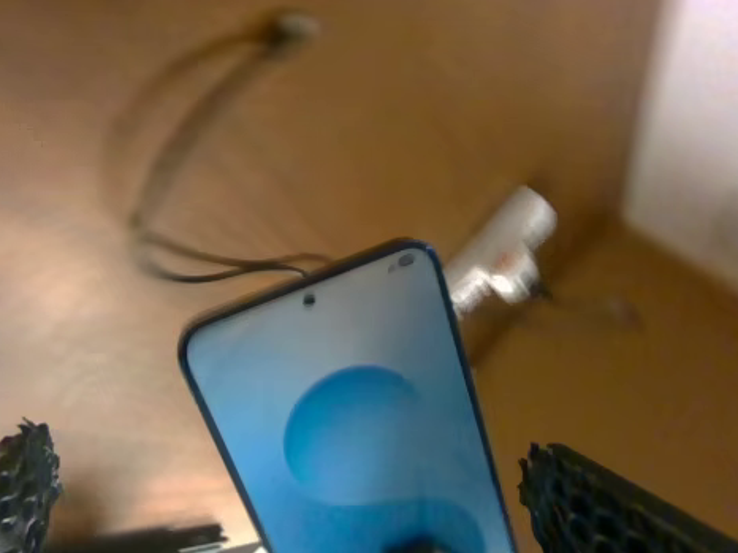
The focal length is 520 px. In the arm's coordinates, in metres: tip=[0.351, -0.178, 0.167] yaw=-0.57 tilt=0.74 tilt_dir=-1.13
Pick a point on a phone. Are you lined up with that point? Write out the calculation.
Phone: pixel (325, 368)
Where the gripper would land if lowered straight down: (8, 90)
Offset right in the picture ≈ 0.031 m
Offset up in the picture ≈ -0.028 m
Picture right, in the arm's axes = (cos(yaw), sin(yaw)) = (cos(-0.57), sin(-0.57)) = (0.842, -0.540)
Picture up, in the arm's axes = (-sin(yaw), cos(yaw)) = (0.540, 0.842)
Move = offset right × picture right + offset up × picture up = 0.031 × (0.842, -0.540) + (-0.028) × (0.540, 0.842) = (0.011, -0.040) m
New position = tip + move = (0.351, -0.178) + (0.011, -0.040) = (0.362, -0.218) m
Length of the move = √(0.011² + (-0.040)²) = 0.041 m
Lined up (within 0.02 m)? 0.041 ≥ 0.02, so no
